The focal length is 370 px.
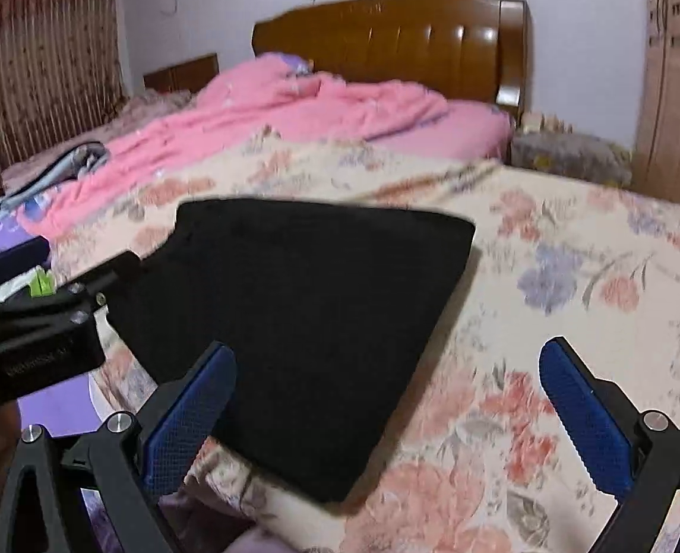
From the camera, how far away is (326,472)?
0.186 metres

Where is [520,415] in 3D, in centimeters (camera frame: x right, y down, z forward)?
(12.4, 10.2, 22.4)

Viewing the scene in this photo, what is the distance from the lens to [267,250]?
12.82 inches

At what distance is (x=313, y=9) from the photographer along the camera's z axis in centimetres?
179.5

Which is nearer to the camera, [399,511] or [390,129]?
[399,511]

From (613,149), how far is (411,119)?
97.6 cm

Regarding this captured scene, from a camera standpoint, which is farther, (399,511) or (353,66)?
(353,66)

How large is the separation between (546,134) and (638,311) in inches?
58.26

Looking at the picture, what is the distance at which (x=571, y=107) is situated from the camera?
1406 mm

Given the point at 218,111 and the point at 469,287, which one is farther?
the point at 218,111

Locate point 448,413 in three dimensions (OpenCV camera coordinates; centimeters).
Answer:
(7.4, 9.9, 24.0)

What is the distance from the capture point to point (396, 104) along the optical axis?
132.0 centimetres

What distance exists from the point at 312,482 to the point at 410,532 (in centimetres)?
6.7

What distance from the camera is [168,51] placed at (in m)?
2.844

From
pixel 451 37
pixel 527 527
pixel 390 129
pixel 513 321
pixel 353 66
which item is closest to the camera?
pixel 527 527

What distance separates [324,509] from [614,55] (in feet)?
6.425

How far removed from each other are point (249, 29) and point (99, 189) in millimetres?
2084

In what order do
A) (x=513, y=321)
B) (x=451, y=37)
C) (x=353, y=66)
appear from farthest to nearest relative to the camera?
(x=353, y=66) → (x=451, y=37) → (x=513, y=321)

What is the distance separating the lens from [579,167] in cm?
120.5

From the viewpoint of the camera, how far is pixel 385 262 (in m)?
0.301

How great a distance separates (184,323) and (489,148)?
1206 mm

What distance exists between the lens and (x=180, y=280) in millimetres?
304

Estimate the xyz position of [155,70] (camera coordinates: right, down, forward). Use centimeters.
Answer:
(-203.8, -208.2, 309.2)
